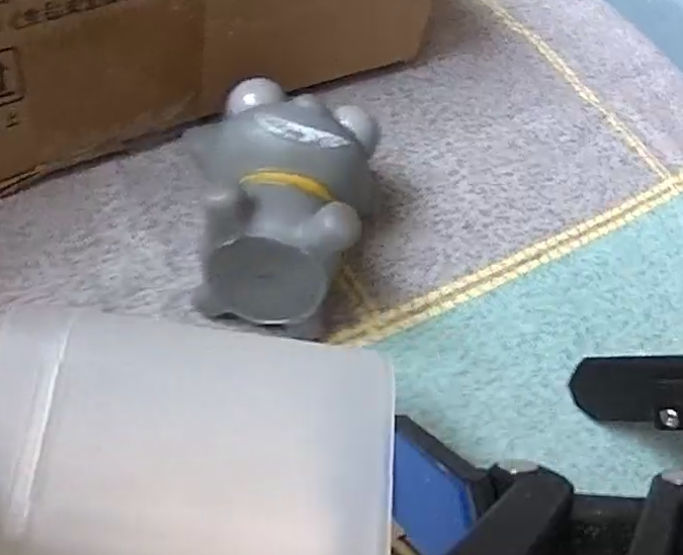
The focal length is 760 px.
From the lens, the surface at (x=486, y=332) is about 0.217 meters away.
From the lens, the frosted plastic jar located at (x=174, y=469) is about 0.120 meters away.
From the lens, the surface at (x=431, y=55) is about 0.293 meters away.
From the lens, the surface at (x=57, y=26) is about 0.177 meters away.
From the lens, the surface at (x=545, y=550) is about 0.087 meters away.
